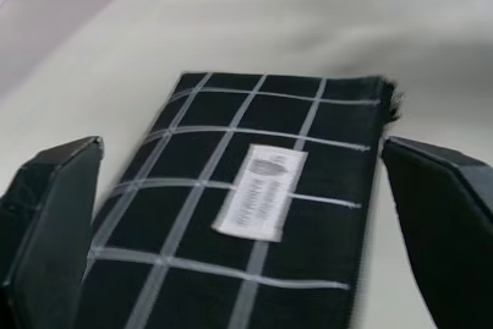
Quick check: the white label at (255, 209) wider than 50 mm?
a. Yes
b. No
b
